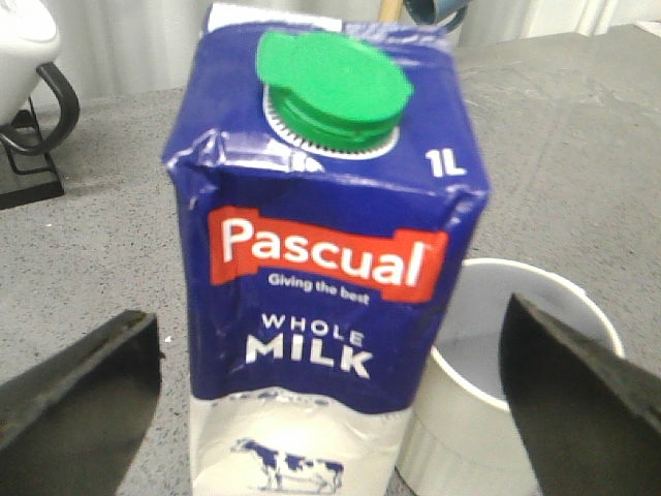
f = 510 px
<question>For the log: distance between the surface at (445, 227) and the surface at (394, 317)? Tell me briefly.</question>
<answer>Approximately 2.7 cm.</answer>
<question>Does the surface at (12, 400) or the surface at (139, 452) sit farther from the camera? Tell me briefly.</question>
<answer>My answer is the surface at (139, 452).</answer>
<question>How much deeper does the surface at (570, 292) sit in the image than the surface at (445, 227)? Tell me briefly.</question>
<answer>About 11.5 cm further away.</answer>
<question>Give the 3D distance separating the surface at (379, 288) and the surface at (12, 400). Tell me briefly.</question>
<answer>About 7.5 cm, straight-line.</answer>
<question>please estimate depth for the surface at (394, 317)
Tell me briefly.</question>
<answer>12.5 cm from the camera.</answer>
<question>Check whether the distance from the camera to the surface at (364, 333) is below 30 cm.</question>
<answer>yes</answer>
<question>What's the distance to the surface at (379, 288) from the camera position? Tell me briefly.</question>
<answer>12.1 cm, roughly.</answer>
